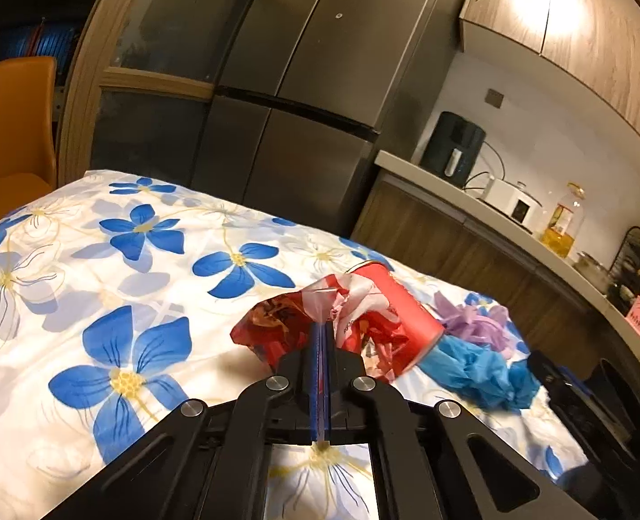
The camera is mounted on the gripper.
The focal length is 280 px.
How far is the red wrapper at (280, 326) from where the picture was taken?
13.6 centimeters
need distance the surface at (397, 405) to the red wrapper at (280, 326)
7.9 centimeters
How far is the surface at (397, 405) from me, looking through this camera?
7.0 centimeters
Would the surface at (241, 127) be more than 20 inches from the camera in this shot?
Yes
